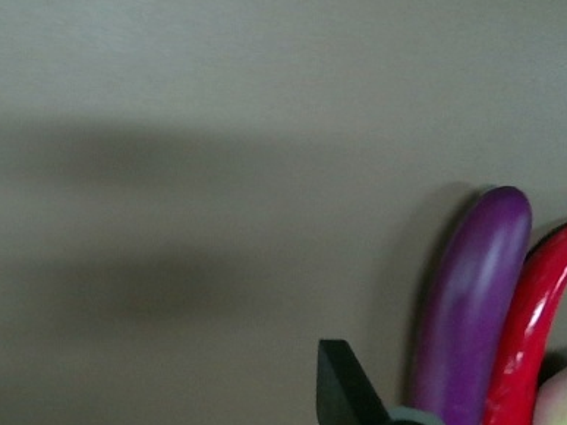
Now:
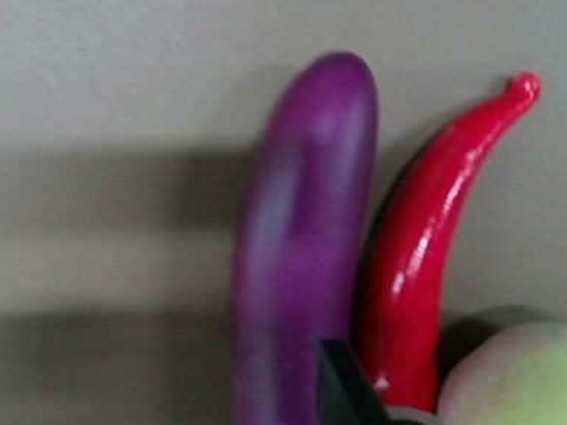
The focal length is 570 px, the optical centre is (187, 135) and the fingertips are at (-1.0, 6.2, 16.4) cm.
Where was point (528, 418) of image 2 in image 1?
out of view
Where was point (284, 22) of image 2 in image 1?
[468, 157]
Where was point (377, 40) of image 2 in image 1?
[522, 174]
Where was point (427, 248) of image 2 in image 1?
[542, 310]
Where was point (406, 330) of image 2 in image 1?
[526, 359]
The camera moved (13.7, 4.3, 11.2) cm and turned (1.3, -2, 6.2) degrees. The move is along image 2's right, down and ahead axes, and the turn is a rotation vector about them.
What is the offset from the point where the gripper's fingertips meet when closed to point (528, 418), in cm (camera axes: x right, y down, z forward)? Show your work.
Same point in image 1: out of view, so can't triangulate
Estimated depth ≈ 16.8 cm
Right of the camera ≈ 10.2 cm
Down from the camera ≈ 8.5 cm
Offset = (right, down, depth) − fingertips = (10.2, 8.5, 16.8) − (-1.0, 6.2, 16.4) = (11.2, 2.3, 0.4) cm
If I closed now, would that point be between the fingertips? no
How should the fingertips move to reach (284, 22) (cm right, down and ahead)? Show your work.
Same point in image 1: (468, 157)
Lens distortion: small
With the camera's turn undone = (468, 157) rotated by (-1.3, 2, -6.2) degrees = (495, 138)
Disparity in x = 495 − 284 = 211 px
Pixels from centre = 495 − 187 = 308 px
Depth = (focal length × move right − pixels from centre × move ahead) / disparity = (570 × 13.7 − 308 × 11.2) / 211 = (7809 − 3449.6) / 211 = 4359.4 / 211 = 20.7 cm
Right of the camera = (x − centre x) × depth / focal length = (284 − 187) × 20.7 / 570 = 3.5 cm
Down from the camera = (y − centre y) × depth / focal length = (22 − 135) × 20.7 / 570 = -4.1 cm
Offset = (right, down, depth) − fingertips = (3.5, -4.1, 20.7) − (-1.0, 6.2, 16.4) = (4.5, -10.3, 4.3) cm
If I closed now, would that point be between the fingertips? no
